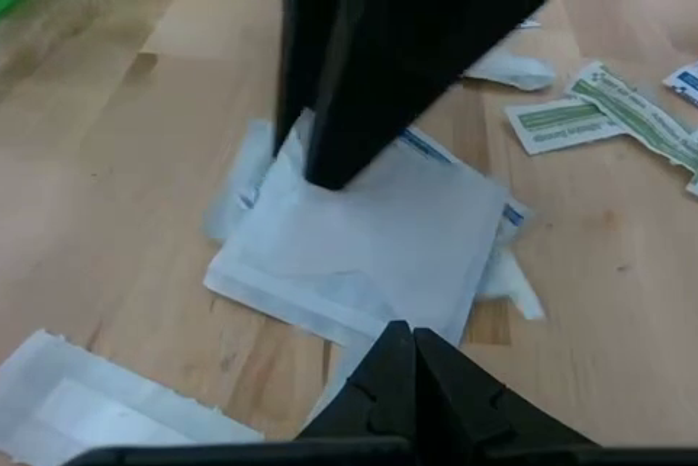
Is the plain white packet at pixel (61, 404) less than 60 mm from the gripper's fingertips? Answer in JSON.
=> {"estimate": false}
